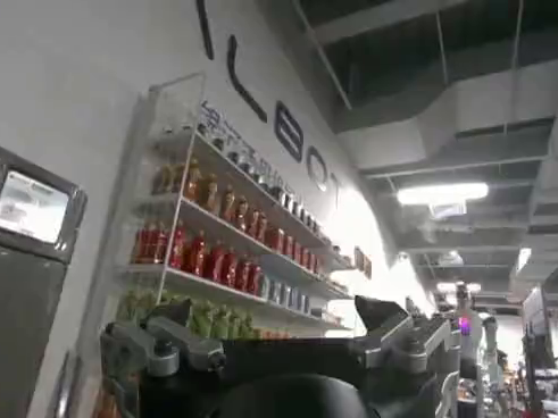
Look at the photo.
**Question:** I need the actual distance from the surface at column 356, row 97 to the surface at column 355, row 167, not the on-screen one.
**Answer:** around 1.04 meters

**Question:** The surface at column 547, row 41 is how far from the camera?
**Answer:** around 3.97 meters

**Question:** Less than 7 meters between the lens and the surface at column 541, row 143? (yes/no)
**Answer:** yes

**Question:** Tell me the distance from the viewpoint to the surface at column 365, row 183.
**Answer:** around 5.90 meters

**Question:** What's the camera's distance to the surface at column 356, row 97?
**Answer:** around 4.85 meters

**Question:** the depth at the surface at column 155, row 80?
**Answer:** around 2.01 meters

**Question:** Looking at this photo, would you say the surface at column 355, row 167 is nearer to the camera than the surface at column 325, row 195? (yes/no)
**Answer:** no

